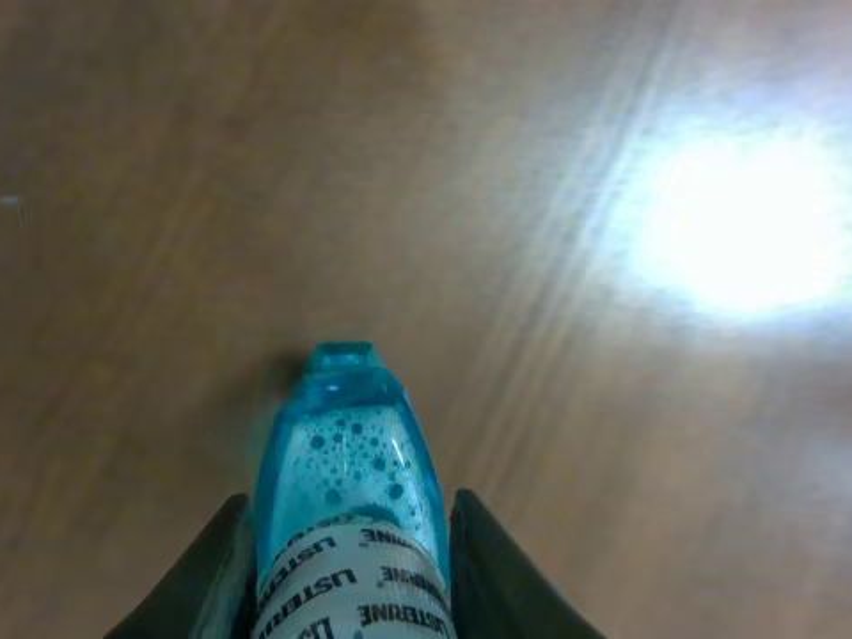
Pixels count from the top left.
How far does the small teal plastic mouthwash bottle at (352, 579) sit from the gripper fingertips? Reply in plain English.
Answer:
The distance separating the small teal plastic mouthwash bottle at (352, 579) from the fingertips is 0.8 inches.
